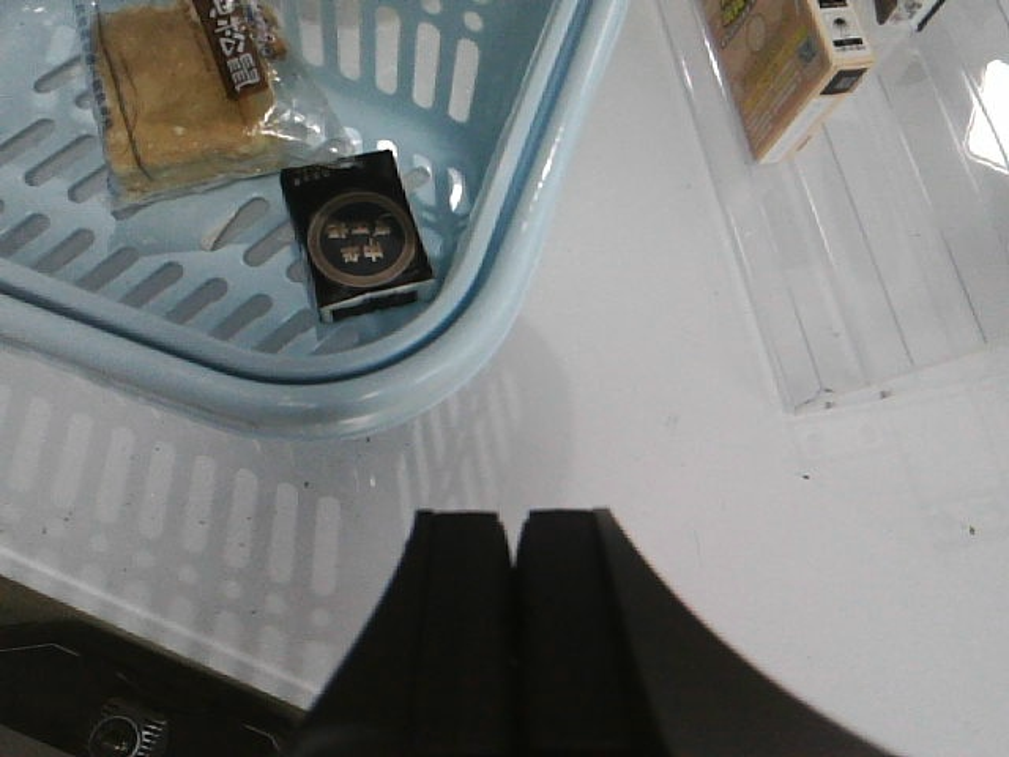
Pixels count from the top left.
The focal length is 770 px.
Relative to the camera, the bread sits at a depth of thirty-five centimetres.
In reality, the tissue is five centimetres wide.
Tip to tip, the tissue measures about eight centimetres.
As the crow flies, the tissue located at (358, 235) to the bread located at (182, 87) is ten centimetres.
